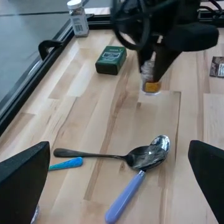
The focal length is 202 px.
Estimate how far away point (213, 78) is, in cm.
44.2
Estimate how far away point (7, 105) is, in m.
0.477
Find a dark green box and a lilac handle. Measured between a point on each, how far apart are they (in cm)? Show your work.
Dark green box: pixel (110, 60), depth ≈ 50.1 cm
Lilac handle: pixel (132, 183), depth ≈ 31.4 cm
Offset across the image ≈ 24.2 cm
Depth offset = 50.1 − 31.4 = 18.7 cm
Straight-line distance = √(offset across the image² + depth offset²) = √(24.2² + 18.7²) = 30.6 cm
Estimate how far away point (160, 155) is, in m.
0.320
